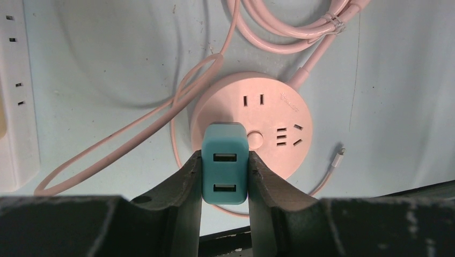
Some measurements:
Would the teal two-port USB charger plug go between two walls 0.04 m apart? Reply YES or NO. YES
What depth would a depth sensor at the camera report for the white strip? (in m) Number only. 0.154
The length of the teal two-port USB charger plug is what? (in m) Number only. 0.049
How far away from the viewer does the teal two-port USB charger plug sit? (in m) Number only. 0.121
